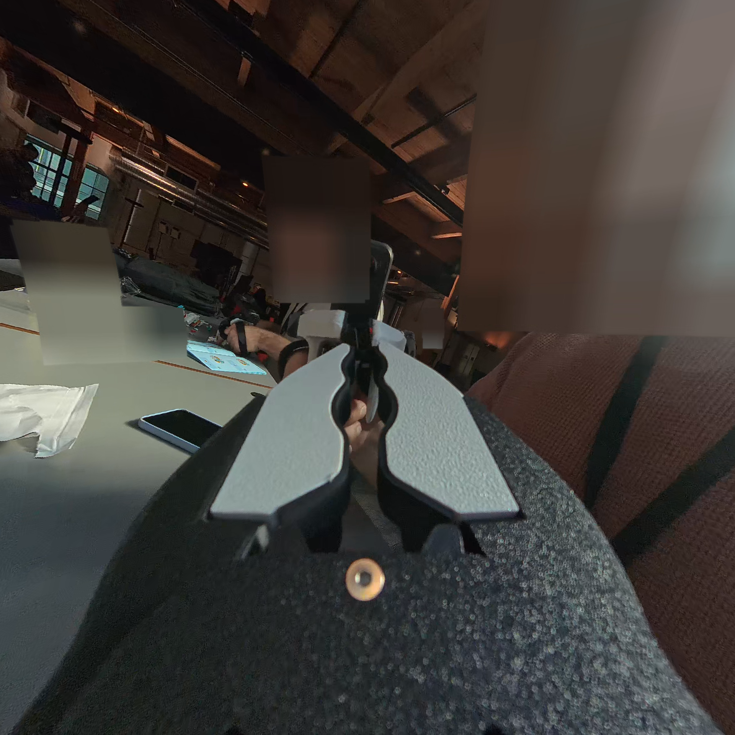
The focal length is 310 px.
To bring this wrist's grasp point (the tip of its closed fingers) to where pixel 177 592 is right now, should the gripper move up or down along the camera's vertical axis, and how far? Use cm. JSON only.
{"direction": "down", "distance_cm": 4.7}

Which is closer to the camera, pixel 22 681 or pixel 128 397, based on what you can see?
pixel 22 681

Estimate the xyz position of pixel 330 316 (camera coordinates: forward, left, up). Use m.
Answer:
(0.158, 0.019, 0.026)

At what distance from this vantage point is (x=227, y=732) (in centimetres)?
3.7

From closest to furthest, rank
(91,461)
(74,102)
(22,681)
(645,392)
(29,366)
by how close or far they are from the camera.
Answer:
(22,681), (645,392), (91,461), (29,366), (74,102)

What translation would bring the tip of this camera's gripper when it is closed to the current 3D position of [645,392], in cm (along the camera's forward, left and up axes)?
(7.7, -19.9, -2.7)

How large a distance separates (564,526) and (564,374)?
265 mm

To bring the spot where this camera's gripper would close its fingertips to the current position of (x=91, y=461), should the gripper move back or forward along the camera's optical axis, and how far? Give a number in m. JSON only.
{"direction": "forward", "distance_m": 0.143}

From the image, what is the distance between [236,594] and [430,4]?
3.667 m

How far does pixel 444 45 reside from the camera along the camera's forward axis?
2444 millimetres

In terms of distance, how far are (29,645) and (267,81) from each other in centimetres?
524.8

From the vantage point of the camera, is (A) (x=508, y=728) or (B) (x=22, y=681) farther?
(B) (x=22, y=681)

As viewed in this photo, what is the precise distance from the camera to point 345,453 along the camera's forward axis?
7.6 centimetres

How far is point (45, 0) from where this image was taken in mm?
3149

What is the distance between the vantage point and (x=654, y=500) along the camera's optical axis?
0.186 meters

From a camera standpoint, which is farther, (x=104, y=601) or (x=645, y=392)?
(x=645, y=392)

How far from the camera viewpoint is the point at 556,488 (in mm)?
68

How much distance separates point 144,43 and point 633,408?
560.7 centimetres

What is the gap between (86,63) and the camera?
11.240 ft

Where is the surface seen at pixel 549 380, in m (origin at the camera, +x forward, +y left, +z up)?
(0.294, -0.173, -0.012)

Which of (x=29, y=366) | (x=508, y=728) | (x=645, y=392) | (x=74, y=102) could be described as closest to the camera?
(x=508, y=728)

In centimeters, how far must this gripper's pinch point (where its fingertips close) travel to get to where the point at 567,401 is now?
21.5

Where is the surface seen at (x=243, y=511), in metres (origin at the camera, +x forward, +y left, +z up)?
(0.064, 0.026, -0.030)

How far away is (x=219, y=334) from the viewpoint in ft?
3.617

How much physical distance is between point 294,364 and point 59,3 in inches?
224.30

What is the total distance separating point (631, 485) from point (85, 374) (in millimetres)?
638

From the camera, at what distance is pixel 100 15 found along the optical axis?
3.264 meters
